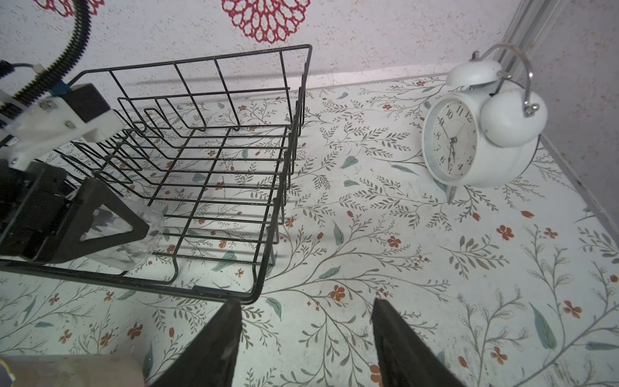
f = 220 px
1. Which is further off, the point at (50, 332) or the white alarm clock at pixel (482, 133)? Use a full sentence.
As for the point at (50, 332) and the white alarm clock at pixel (482, 133), the farther away is the point at (50, 332).
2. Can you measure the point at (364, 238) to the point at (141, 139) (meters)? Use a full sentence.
From the point at (364, 238) to the point at (141, 139) it is 0.495 m.
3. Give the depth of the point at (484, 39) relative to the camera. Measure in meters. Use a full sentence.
The point at (484, 39) has a depth from the camera of 0.423 m.
